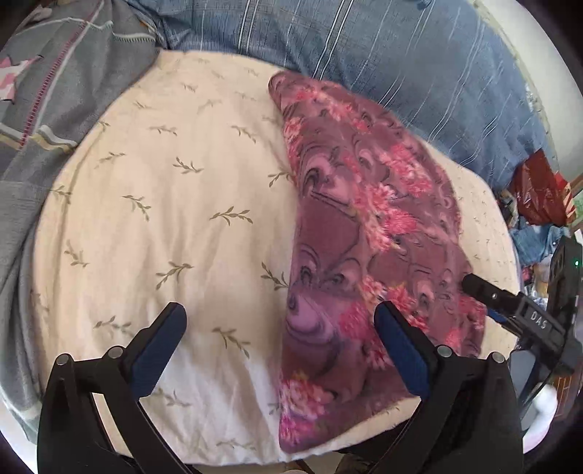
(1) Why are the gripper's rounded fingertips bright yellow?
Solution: The gripper's rounded fingertips are not bright yellow; they are black.
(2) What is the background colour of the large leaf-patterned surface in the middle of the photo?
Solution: The background of the leaf-patterned surface is cream.
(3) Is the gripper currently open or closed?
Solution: It is open.
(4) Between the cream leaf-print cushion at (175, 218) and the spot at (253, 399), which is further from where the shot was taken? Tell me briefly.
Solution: The cream leaf-print cushion at (175, 218), I'd say.
